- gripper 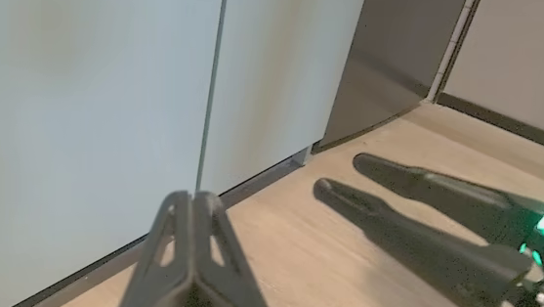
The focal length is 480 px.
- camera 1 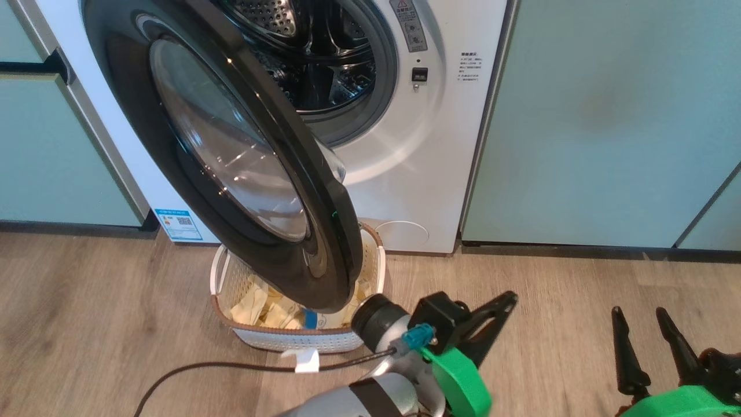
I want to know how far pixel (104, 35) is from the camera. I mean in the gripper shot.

From where the picture was taken, pixel (104, 35) is about 49.4 centimeters away.

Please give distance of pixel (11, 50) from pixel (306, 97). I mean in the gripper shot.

The estimated distance from pixel (306, 97) to pixel (11, 50) is 62.9 centimeters.

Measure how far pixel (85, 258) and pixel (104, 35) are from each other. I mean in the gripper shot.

The 3D distance between pixel (85, 258) and pixel (104, 35) comes to 34.0 centimeters.

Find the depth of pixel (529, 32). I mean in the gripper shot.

In camera coordinates, pixel (529, 32) has a depth of 140.0 centimeters.

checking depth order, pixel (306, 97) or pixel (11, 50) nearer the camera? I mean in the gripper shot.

In the comparison between pixel (306, 97) and pixel (11, 50), the closer to the camera is pixel (11, 50).

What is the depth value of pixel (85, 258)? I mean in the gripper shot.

Along the camera's viewing axis, pixel (85, 258) is 66.6 centimeters out.

